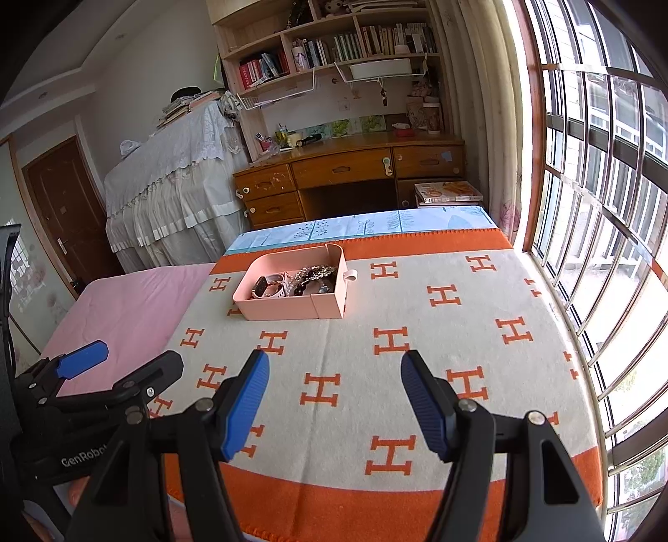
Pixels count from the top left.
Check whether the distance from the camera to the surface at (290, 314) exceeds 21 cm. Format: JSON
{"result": true}
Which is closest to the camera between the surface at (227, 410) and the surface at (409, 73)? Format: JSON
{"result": "surface at (227, 410)"}
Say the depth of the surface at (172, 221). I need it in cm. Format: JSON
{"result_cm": 135.4}
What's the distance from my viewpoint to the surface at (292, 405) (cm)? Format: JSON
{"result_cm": 28.1}
